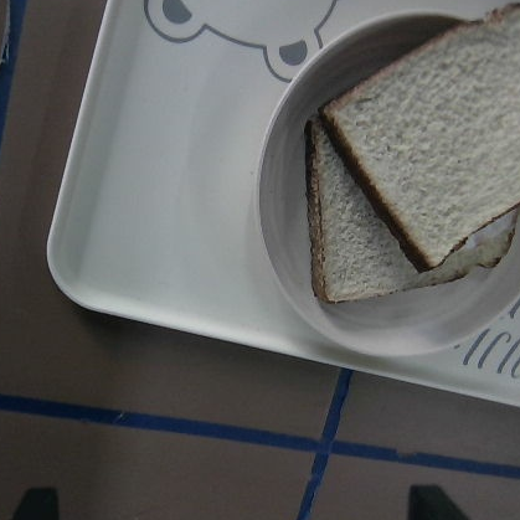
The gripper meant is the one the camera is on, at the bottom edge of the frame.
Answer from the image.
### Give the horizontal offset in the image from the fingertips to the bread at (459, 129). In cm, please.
13.2 centimetres right, roughly.

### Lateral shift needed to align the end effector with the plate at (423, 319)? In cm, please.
About 14.4 centimetres right.

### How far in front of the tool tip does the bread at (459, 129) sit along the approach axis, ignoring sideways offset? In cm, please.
About 16.0 centimetres, forward only.

